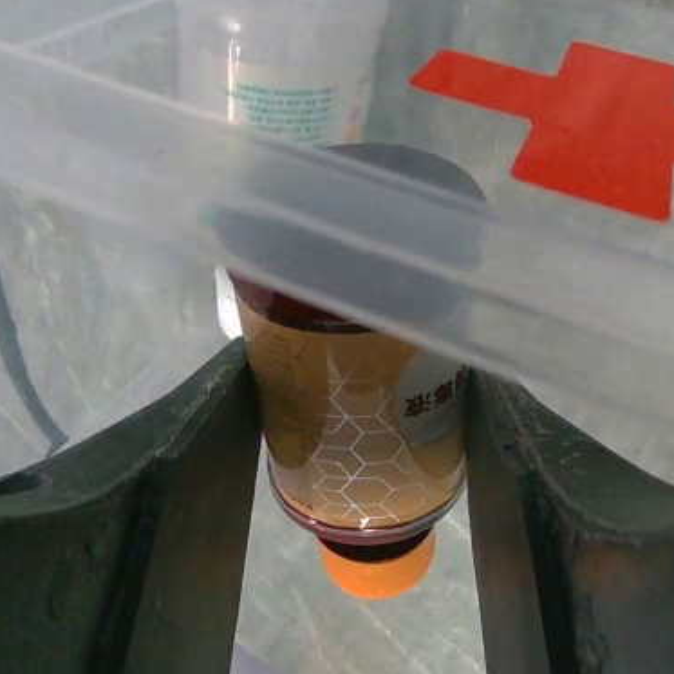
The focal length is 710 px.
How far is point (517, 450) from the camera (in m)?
0.09
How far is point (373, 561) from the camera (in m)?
0.14
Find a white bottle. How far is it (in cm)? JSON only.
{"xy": [280, 35], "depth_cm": 14.0}
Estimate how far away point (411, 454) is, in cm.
12.0
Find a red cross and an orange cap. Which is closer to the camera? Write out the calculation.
Red cross: pixel (609, 134), depth ≈ 9.6 cm
Orange cap: pixel (373, 580), depth ≈ 14.7 cm
Compare the depths: 9.6 < 14.7
Closer to the camera: red cross
